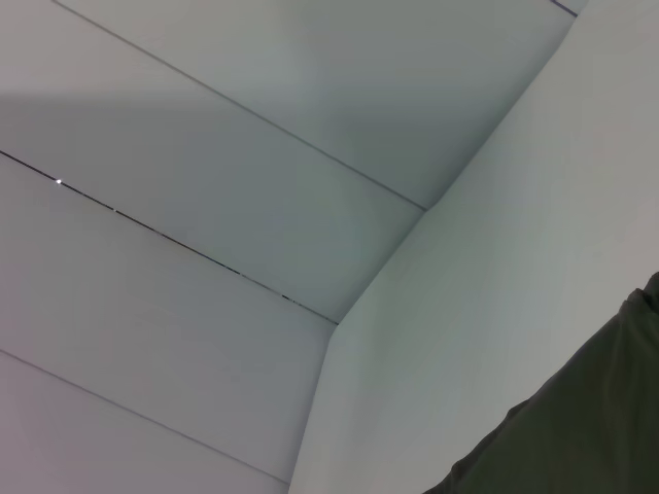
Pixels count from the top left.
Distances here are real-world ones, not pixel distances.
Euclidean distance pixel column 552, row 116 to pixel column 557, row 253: 10.5 inches
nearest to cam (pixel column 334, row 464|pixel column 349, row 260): pixel column 334, row 464
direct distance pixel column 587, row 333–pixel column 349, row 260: 30.5 inches
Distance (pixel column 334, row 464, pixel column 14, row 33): 35.4 inches
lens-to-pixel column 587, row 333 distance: 19.2 inches
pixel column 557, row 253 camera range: 23.4 inches
